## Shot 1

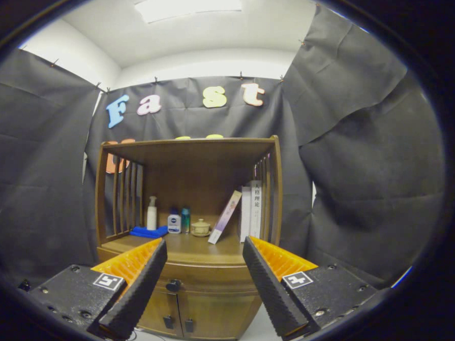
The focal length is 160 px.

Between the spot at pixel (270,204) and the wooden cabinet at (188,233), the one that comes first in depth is the spot at pixel (270,204).
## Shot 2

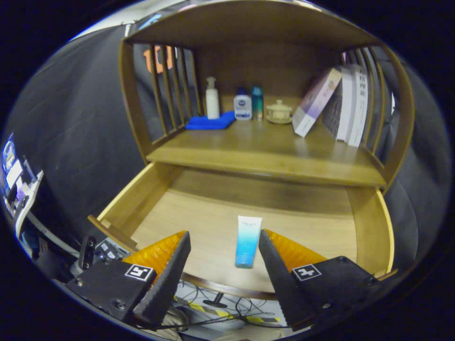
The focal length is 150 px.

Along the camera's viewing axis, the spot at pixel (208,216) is 31.2 centimeters out.
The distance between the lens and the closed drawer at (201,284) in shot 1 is 33.9 centimeters.
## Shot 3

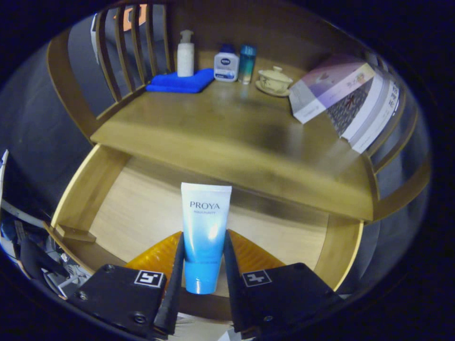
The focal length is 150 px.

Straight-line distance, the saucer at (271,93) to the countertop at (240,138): 19.5 centimeters.
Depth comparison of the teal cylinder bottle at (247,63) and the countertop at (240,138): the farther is the teal cylinder bottle.
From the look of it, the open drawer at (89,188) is 19.3 centimeters from the camera.
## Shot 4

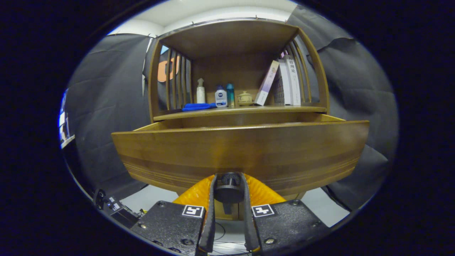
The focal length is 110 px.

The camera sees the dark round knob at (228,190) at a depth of 9.6 centimeters.
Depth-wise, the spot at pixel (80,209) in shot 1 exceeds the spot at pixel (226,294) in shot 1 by 54.1 centimeters.
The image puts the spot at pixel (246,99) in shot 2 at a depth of 44.4 centimeters.
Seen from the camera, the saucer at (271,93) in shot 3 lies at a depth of 29.8 centimeters.
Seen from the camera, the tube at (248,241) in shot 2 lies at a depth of 22.6 centimeters.
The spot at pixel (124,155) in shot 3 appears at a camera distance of 28.0 centimeters.
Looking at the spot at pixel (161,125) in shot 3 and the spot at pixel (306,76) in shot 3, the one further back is the spot at pixel (306,76) in shot 3.
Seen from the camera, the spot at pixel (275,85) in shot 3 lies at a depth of 27.6 centimeters.
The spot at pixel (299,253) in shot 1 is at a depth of 86.6 centimeters.
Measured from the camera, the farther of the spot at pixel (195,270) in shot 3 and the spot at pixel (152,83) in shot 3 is the spot at pixel (152,83) in shot 3.
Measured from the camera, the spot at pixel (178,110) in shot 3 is 24.1 centimeters away.
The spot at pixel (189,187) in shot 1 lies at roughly 74.1 centimeters from the camera.
